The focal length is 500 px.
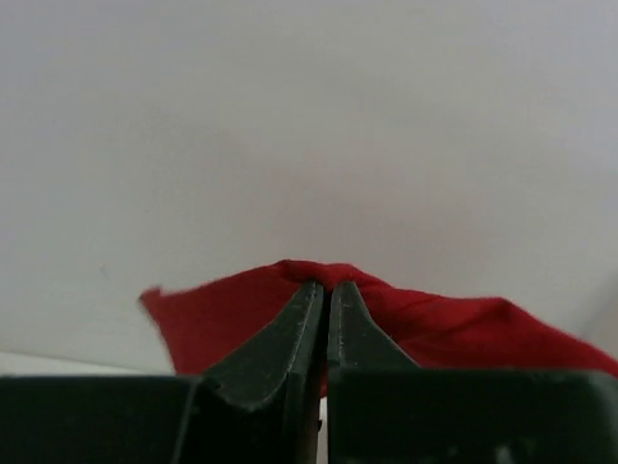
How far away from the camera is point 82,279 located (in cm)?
75.1

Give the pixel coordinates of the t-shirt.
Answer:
(471, 326)

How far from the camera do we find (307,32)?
1.952ft

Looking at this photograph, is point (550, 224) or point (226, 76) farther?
point (550, 224)

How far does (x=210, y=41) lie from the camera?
588mm

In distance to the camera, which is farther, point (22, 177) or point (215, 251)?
point (215, 251)

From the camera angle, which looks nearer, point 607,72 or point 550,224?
point 607,72

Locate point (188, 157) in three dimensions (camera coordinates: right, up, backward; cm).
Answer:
(-15.7, 9.7, -66.7)

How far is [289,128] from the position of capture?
0.663m

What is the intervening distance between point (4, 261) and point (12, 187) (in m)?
0.122

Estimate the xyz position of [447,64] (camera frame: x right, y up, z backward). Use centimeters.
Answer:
(18.0, 21.7, -63.7)

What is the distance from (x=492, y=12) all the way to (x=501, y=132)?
17.2cm

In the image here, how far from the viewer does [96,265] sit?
74.3cm

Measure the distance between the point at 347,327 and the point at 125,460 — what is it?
2.89 inches

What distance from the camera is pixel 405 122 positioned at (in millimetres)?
678

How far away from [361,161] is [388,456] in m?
0.689

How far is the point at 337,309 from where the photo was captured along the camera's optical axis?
11.5 cm

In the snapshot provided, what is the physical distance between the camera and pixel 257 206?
28.51 inches
